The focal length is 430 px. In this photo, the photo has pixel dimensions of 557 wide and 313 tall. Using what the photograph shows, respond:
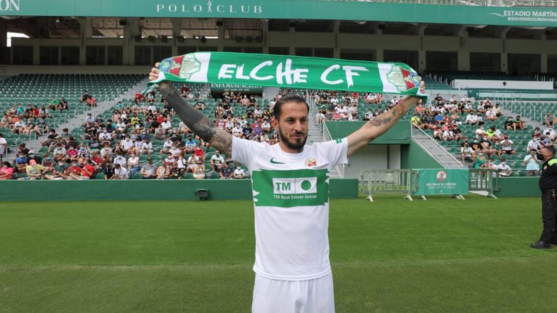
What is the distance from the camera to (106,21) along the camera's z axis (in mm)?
36406

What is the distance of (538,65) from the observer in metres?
39.5

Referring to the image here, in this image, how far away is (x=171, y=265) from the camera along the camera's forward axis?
6.55 metres

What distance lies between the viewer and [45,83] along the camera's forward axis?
105 ft

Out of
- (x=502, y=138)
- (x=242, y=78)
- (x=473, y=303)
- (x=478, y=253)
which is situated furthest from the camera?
(x=502, y=138)

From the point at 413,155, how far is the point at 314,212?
66.0 ft

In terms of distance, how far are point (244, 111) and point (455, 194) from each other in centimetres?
1316

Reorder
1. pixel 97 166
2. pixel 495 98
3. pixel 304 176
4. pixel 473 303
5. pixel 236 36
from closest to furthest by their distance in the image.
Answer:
1. pixel 304 176
2. pixel 473 303
3. pixel 97 166
4. pixel 495 98
5. pixel 236 36

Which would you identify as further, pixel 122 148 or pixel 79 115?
pixel 79 115

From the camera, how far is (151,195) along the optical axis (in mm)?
14812

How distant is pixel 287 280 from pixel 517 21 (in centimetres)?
3548

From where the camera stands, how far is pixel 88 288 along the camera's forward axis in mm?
5539

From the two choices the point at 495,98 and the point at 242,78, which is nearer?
the point at 242,78

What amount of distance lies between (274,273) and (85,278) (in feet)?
14.2

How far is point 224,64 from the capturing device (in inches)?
145

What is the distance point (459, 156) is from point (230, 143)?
62.7ft

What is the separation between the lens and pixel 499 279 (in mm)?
5895

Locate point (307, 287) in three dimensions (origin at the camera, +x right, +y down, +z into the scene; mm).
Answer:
(172, 777, 2582)

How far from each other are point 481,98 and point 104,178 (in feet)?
82.2

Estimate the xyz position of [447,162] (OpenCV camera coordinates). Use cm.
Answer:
(719, 24, 1847)

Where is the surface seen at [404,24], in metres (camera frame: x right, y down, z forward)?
(10.80, -11.26, 37.12)

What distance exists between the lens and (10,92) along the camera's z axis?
28906 mm

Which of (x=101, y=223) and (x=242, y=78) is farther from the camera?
(x=101, y=223)
